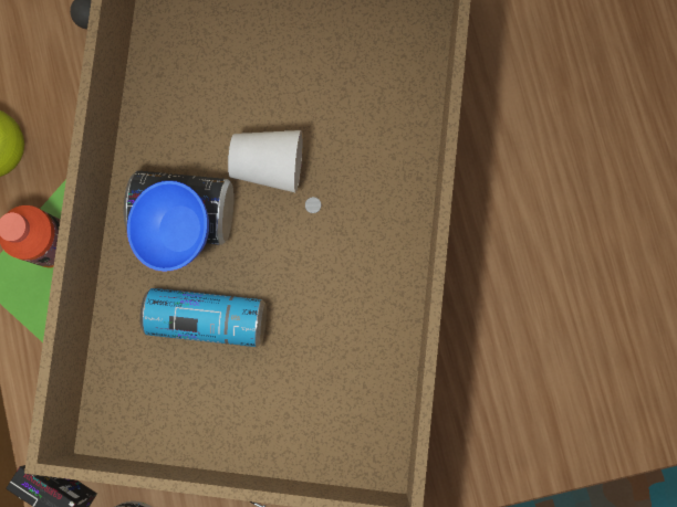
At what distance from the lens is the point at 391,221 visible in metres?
1.055

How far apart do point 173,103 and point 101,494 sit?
459mm

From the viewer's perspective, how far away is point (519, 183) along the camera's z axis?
3.473 ft

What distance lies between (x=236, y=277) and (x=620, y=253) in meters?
0.433

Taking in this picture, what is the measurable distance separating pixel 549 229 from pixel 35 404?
1.931ft

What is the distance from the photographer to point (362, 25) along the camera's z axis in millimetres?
1086

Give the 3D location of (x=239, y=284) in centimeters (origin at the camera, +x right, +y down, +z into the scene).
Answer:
(-11.3, 3.5, 105.2)

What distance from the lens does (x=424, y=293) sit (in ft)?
3.423

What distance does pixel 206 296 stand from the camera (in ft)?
3.316

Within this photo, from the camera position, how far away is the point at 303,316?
1045 mm

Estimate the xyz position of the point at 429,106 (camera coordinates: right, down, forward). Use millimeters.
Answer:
(105, -170, 1071)

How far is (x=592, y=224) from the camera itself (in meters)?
1.050

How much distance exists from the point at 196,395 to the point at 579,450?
42.8 centimetres

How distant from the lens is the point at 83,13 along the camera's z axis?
1.065 m

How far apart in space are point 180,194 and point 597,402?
509 mm

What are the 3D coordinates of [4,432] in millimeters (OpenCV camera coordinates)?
(-639, 344, 1741)

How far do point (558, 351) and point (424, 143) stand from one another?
0.280 metres

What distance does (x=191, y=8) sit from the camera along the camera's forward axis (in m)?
1.097
